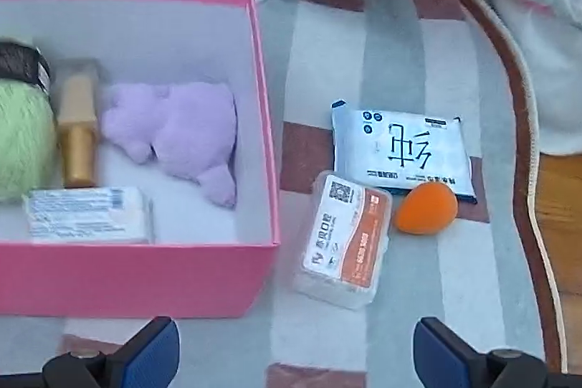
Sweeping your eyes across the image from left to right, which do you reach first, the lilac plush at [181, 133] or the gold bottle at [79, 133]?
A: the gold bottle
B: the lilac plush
A: the gold bottle
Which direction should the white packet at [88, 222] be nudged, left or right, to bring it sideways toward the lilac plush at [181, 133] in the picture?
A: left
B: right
B: right
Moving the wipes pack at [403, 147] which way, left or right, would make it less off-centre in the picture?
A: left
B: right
A: left
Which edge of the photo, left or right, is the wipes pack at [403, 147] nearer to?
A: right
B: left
A: right
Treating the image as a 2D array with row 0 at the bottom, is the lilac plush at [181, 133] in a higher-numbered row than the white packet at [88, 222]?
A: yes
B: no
A: yes
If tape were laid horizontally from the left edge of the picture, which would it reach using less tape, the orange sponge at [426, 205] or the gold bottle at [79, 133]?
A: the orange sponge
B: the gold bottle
B: the gold bottle
